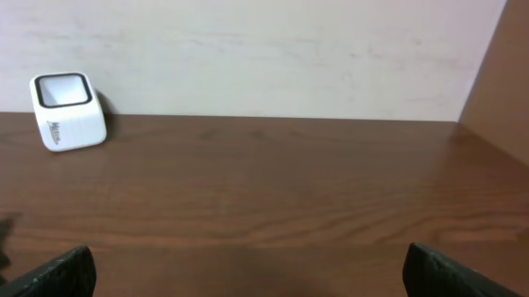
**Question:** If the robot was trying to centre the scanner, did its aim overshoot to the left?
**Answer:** No.

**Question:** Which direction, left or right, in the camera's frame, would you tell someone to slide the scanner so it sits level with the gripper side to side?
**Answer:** Right.

